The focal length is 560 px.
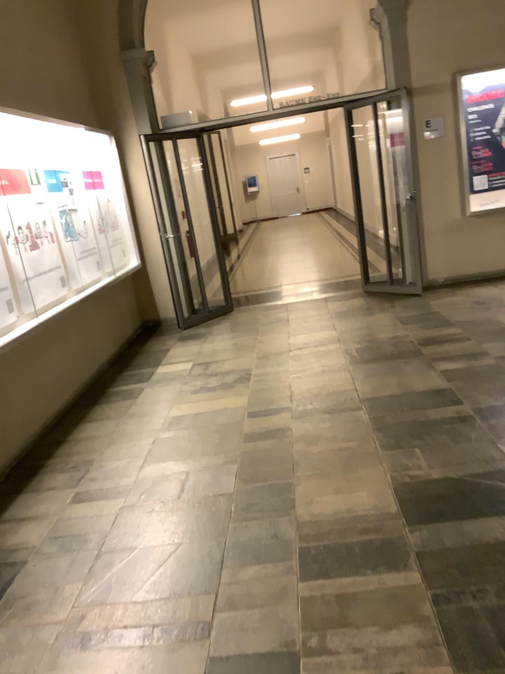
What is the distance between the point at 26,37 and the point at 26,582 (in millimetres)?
3997

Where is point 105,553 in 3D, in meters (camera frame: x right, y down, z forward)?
(-0.65, 0.99, 2.50)

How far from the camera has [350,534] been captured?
2.35m

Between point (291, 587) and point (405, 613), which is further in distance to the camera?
point (291, 587)

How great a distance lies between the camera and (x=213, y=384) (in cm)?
439

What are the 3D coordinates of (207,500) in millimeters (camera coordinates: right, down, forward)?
(-216, 844, 2791)

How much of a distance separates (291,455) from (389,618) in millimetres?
1262

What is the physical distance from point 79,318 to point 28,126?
1539mm

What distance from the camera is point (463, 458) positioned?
2.76m

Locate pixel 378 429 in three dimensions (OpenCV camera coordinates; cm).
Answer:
(73, 57, 322)

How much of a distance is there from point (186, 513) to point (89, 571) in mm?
513

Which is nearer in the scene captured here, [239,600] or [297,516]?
[239,600]

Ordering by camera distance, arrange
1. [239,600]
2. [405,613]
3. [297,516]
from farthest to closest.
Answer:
[297,516] → [239,600] → [405,613]

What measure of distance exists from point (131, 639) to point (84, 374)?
2.98 meters

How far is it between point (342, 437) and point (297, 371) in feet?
3.95

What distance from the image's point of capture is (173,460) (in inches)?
129

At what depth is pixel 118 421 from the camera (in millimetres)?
3994

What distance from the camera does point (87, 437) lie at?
381 centimetres

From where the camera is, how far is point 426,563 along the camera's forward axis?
210cm

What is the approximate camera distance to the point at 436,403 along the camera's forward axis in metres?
3.43

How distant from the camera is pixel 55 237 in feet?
14.8

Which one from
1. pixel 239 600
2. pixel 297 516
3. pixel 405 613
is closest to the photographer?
pixel 405 613
